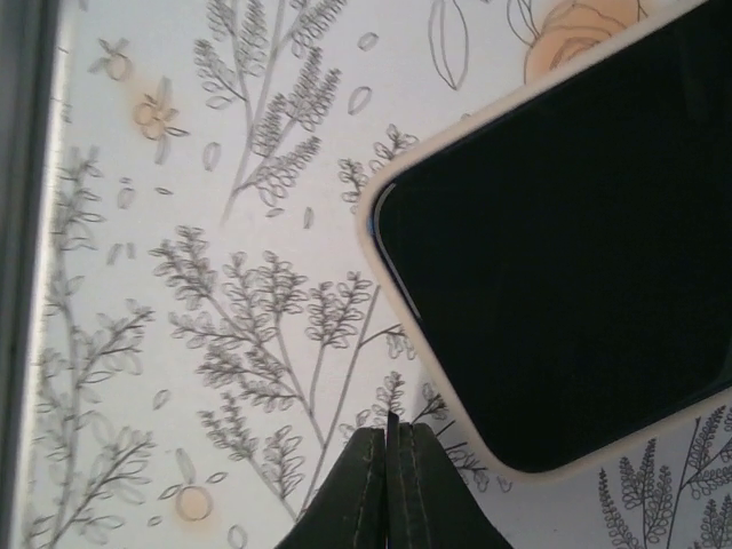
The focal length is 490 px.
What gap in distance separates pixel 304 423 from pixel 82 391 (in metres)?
0.06

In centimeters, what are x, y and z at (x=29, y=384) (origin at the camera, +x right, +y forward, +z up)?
(-8.6, 12.8, -2.8)

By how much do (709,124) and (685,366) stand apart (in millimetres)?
50

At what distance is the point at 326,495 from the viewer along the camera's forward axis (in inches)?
2.59

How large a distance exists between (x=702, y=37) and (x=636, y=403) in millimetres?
76

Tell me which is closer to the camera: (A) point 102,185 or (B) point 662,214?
(B) point 662,214

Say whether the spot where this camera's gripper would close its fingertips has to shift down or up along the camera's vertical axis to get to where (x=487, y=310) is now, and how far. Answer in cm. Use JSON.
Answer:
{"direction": "up", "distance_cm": 2.7}

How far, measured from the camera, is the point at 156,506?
0.412ft

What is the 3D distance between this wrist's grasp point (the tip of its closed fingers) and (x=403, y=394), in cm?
2.2

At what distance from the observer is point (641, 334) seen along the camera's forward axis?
0.334 ft

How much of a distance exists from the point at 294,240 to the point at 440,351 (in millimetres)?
42

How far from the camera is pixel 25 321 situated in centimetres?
12.7

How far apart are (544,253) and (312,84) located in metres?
0.06

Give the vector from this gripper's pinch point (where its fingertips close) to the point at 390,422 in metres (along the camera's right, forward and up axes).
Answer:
(0.000, 0.018, 0.001)

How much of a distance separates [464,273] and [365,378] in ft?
0.12

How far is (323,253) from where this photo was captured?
0.12 m

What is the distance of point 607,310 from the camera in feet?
0.34

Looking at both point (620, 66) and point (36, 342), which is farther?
point (36, 342)

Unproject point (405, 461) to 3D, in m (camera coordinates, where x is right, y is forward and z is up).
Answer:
(0.006, 0.077, -0.030)

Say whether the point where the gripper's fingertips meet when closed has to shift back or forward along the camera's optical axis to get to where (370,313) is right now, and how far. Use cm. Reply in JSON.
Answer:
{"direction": "forward", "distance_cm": 2.1}

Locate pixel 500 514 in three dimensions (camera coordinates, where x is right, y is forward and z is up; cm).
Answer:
(3.2, 11.5, -5.7)

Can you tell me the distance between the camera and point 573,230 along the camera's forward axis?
10.1 centimetres

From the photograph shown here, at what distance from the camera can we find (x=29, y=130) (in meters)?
0.12

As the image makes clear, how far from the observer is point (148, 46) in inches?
4.64

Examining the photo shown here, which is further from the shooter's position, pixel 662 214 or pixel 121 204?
pixel 121 204
